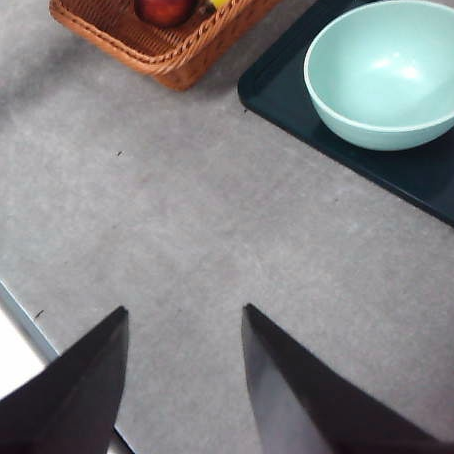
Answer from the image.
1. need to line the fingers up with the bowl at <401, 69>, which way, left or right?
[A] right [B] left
A
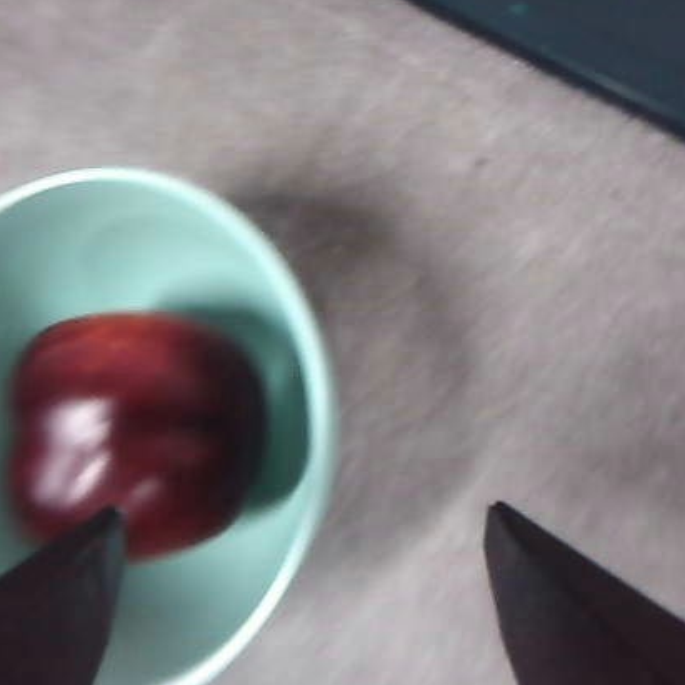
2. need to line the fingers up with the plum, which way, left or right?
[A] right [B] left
B
